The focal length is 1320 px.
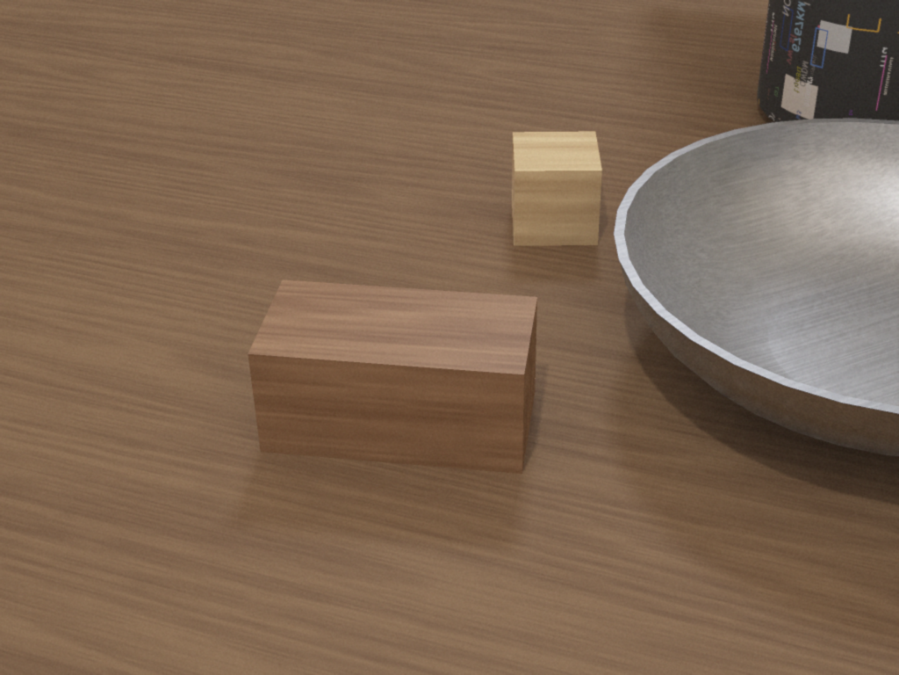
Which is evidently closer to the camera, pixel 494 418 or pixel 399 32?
pixel 494 418

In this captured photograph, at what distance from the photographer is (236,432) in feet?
1.294

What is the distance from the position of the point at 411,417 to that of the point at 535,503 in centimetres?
4.2

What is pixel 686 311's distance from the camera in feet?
1.381

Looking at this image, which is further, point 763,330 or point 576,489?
point 763,330

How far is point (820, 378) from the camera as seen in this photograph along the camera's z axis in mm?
405

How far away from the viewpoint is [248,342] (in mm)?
433

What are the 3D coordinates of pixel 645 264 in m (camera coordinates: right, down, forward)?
(0.062, -0.023, 0.420)

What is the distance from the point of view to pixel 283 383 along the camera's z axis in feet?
1.217

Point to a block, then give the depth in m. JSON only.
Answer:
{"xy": [556, 188], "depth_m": 0.466}

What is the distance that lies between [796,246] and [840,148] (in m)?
0.040

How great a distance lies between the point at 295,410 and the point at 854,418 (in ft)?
0.499

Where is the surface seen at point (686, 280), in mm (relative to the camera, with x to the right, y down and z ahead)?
(78, -19, 433)

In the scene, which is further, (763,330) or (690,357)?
(763,330)

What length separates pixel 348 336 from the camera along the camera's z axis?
0.373 m

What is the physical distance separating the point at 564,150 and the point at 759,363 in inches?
4.44

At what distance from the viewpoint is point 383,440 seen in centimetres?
37.7

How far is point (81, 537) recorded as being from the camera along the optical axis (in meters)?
0.358
